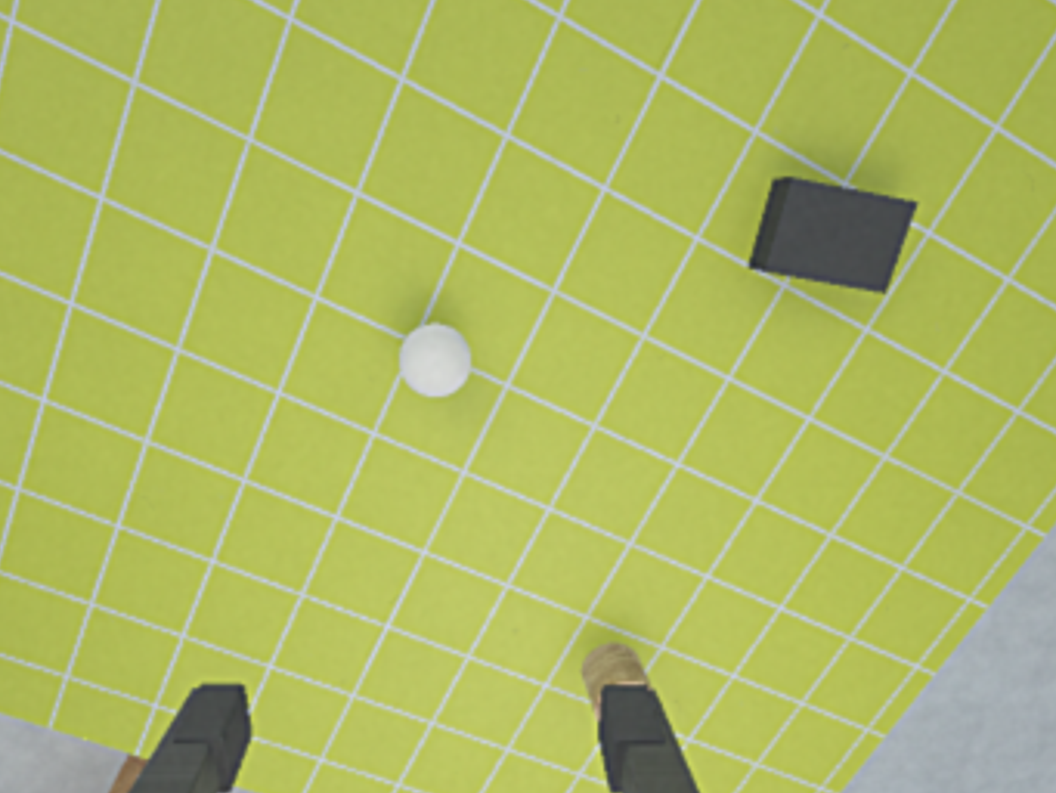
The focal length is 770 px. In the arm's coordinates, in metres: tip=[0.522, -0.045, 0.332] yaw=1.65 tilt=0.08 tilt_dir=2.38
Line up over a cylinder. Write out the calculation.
Cylinder: at (611, 670)
Where the gripper would land: (423, 394)
Error right in the image ≈ 0.107 m
Error up in the image ≈ -0.159 m
Image right, in the arm's axes = (cos(yaw), sin(yaw)) = (cos(1.65), sin(1.65)) = (-0.079, 0.997)
Image up, in the arm's axes = (-sin(yaw), cos(yaw)) = (-0.997, -0.079)
Move = error right · image right + error up · image up = 0.107 · (-0.079, 0.997) + (-0.159) · (-0.997, -0.079) = (0.150, 0.119) m
Goal = tip + move = (0.522, -0.045) + (0.150, 0.119) = (0.672, 0.074) m
Length of the move = √(0.150² + 0.119²) = 0.191 m
Already lined up (within 0.02 m)? 0.191 ≥ 0.02, so no
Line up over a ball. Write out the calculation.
Ball: at (435, 360)
Where the gripper would land: (423, 394)
Error right in the image ≈ 0.005 m
Error up in the image ≈ 0.025 m
Image right, in the arm's axes = (cos(yaw), sin(yaw)) = (cos(1.65), sin(1.65)) = (-0.079, 0.997)
Image up, in the arm's axes = (-sin(yaw), cos(yaw)) = (-0.997, -0.079)
Move = error right · image right + error up · image up = 0.005 · (-0.079, 0.997) + 0.025 · (-0.997, -0.079) = (-0.025, 0.003) m
Goal = tip + move = (0.522, -0.045) + (-0.025, 0.003) = (0.497, -0.042) m
Length of the move = √((-0.025)² + 0.003²) = 0.025 m
Already lined up (within 0.02 m)? 0.025 ≥ 0.02, so no
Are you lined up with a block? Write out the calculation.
Block: at (831, 233)
Where the gripper would land: (423, 394)
Error right in the image ≈ 0.197 m
Error up in the image ≈ 0.083 m
Image right, in the arm's axes = (cos(yaw), sin(yaw)) = (cos(1.65), sin(1.65)) = (-0.079, 0.997)
Image up, in the arm's axes = (-sin(yaw), cos(yaw)) = (-0.997, -0.079)
Move = error right · image right + error up · image up = 0.197 · (-0.079, 0.997) + 0.083 · (-0.997, -0.079) = (-0.098, 0.190) m
Goal = tip + move = (0.522, -0.045) + (-0.098, 0.190) = (0.424, 0.145) m
Length of the move = √((-0.098)² + 0.190²) = 0.214 m
Lined up (within 0.02 m)? 0.214 ≥ 0.02, so no
